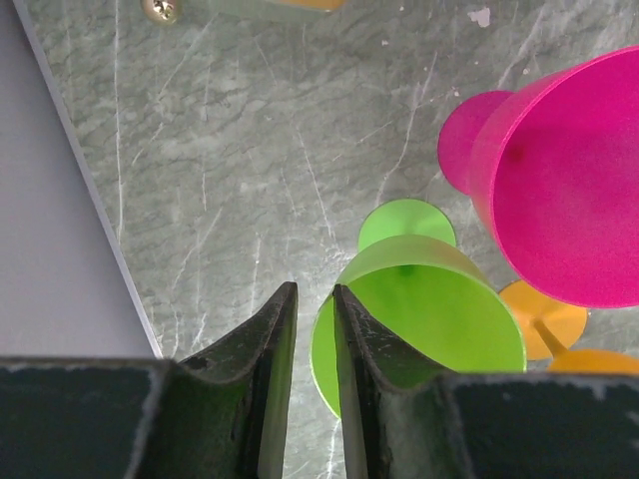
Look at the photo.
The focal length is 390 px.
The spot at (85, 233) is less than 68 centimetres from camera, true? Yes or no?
Yes.
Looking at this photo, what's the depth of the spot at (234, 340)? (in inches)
3.6 inches.
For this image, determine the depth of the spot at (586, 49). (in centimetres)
24.9 centimetres.
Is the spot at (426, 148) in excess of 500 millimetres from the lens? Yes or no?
No.
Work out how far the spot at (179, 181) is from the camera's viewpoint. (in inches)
12.7 inches.
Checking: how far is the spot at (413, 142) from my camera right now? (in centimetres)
28.3 centimetres.
